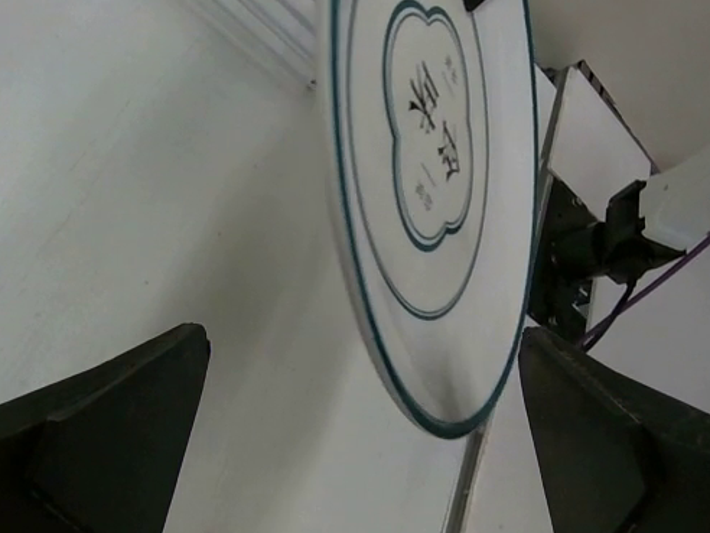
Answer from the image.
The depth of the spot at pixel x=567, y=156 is 0.731 m.
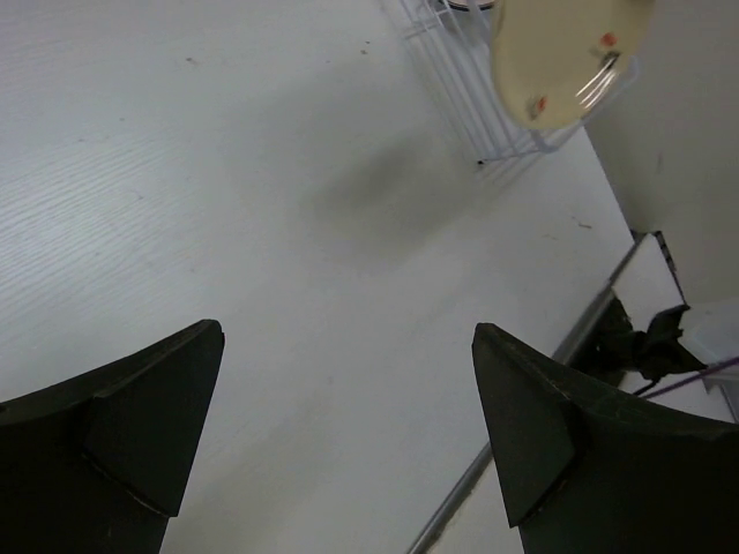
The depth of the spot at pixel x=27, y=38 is 0.347 m.
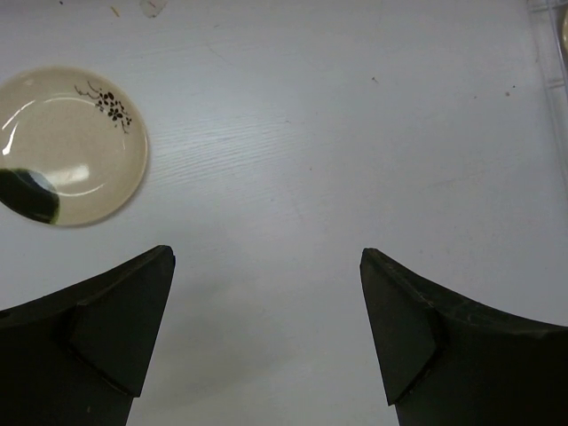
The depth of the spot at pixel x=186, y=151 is 0.372 m.
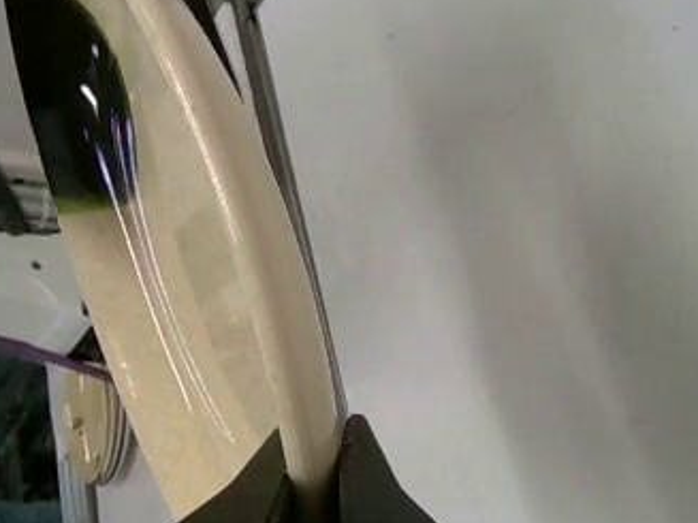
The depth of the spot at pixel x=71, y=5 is 0.179 m.
